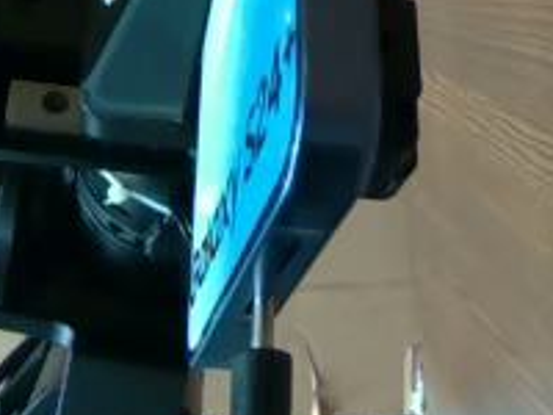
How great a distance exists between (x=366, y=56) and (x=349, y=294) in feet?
2.684

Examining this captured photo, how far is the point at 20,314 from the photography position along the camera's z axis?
0.876ft

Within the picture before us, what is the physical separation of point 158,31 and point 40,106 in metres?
0.044

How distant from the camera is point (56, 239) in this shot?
10.61 inches

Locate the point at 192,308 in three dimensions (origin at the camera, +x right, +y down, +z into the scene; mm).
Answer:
(-13, 15, 137)

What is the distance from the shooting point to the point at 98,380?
26.4 cm

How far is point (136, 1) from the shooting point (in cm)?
16.1

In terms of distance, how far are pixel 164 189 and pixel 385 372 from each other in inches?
28.24

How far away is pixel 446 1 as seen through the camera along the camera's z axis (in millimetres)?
639

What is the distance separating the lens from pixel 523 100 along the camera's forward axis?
50.1 cm

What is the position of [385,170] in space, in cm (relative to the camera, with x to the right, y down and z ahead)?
(2.4, -0.8, 19.6)

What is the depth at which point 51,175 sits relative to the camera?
0.848 feet

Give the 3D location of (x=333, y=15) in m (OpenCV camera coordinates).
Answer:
(0.005, -0.018, 0.082)

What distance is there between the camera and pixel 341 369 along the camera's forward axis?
901mm

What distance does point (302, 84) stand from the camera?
0.262ft

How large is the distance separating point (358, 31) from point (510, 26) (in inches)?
17.88
